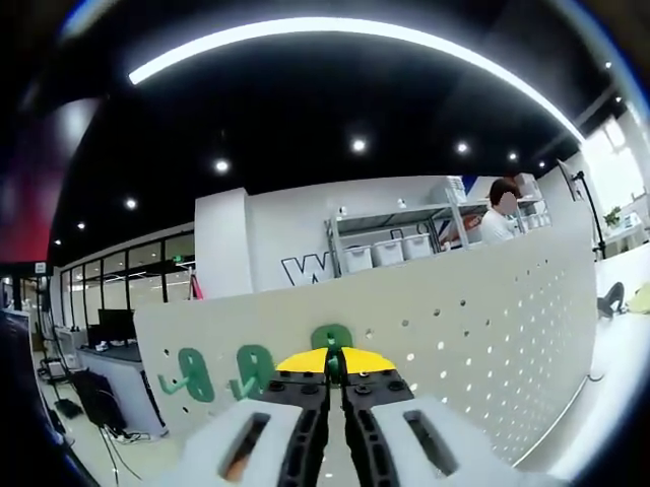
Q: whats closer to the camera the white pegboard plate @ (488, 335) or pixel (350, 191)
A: white pegboard plate @ (488, 335)
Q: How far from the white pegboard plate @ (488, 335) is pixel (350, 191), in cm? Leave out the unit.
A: 288
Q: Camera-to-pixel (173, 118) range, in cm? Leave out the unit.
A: 154
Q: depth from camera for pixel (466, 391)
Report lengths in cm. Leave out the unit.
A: 12
